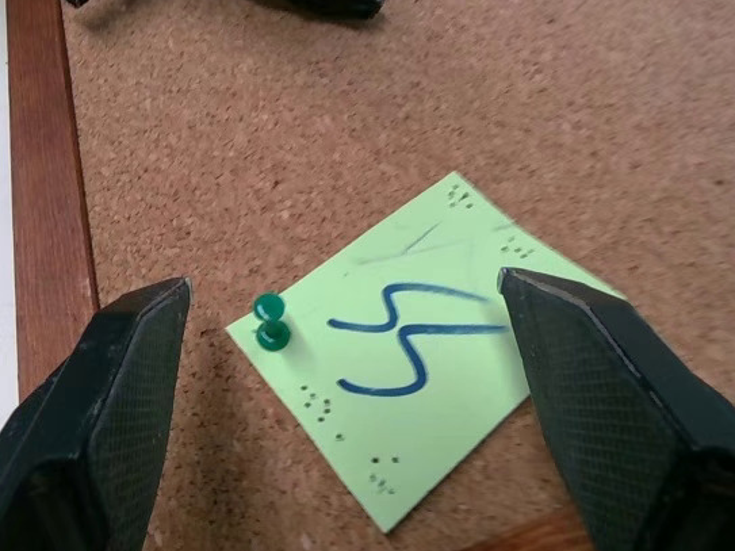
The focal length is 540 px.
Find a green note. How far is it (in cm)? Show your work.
Position in the image: (433, 337)
Endpoints: (361, 236), (506, 418)
Apparent span = sqrt((506 - 361)^2 + (418 - 236)^2) = 233 px
True span ≈ 5.2 cm
Distance = focal length * true span / apparent span = 540 * 5.2 / 233 = 12.1 cm
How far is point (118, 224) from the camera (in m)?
0.14
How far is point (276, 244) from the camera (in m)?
0.13
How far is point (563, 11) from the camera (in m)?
0.19
